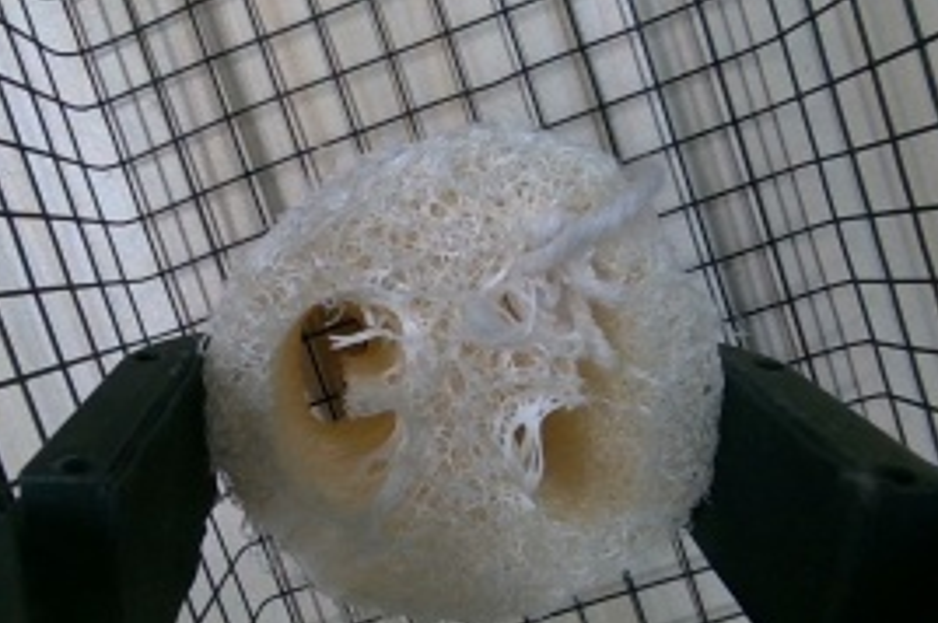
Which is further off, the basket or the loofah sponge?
basket

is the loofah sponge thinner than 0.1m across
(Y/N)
Y

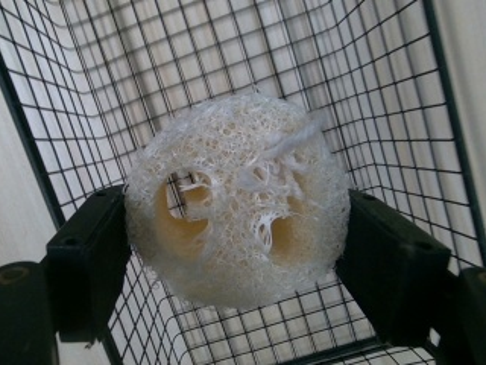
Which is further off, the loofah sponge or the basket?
basket

